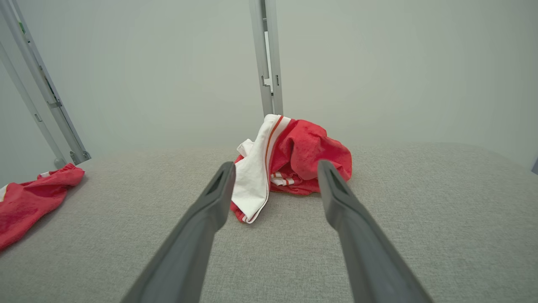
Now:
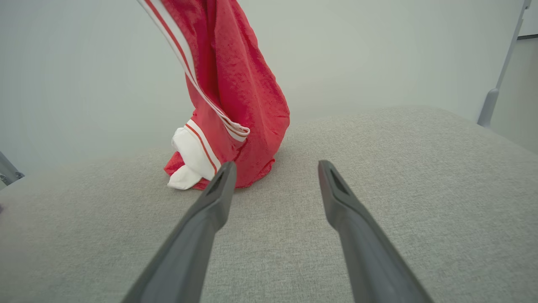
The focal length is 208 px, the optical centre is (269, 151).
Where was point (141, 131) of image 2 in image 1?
[196, 132]
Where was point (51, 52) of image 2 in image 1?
[137, 56]
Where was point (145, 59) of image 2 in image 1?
[213, 71]
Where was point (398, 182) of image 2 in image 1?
[449, 212]
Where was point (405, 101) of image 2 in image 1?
[454, 139]
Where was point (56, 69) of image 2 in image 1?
[138, 70]
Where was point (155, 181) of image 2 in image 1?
hidden
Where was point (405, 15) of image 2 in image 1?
[463, 56]
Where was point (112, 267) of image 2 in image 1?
hidden
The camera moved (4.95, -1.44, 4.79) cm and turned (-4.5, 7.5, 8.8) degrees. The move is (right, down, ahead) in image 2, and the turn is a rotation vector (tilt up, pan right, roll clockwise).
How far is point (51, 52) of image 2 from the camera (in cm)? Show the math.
Same point in image 1: (137, 56)
Lens distortion: too large to triangulate
Depth by eye ~ 64.0 cm
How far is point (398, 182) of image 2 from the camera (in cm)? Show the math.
Same point in image 1: (449, 212)
Lens distortion: small
With the camera's turn undone = (449, 212) rotated by (4.5, -7.5, -8.8) degrees = (409, 167)
Shift in y = 167 - 182 = -15 px
Pixels from centre = 167 - 151 = 16 px
Depth = (focal length * move down - pixels from centre * move ahead) / shift = (208 * (-1.44) - 16 * 4.79) / (-15) = (-299.52 - 76.64) / (-15) = -376.16 / (-15) = 25.1 cm
